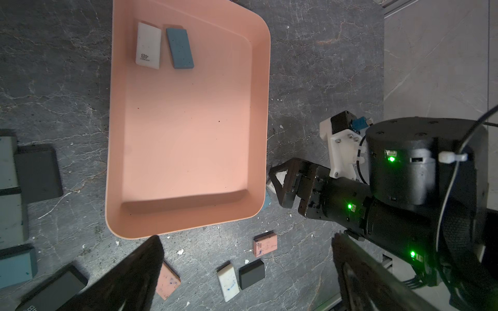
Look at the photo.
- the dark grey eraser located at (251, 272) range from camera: 28.1 cm
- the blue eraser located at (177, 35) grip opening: 2.5 cm
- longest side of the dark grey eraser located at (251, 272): 4.5 cm
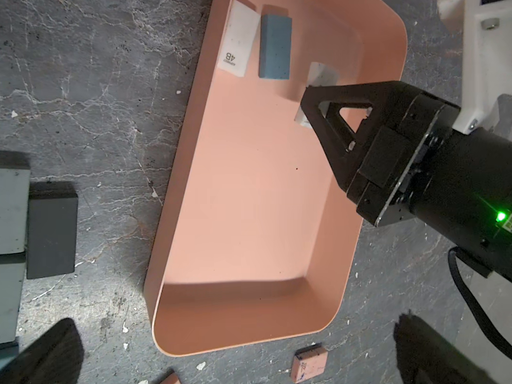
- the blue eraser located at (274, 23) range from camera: 24.0 cm
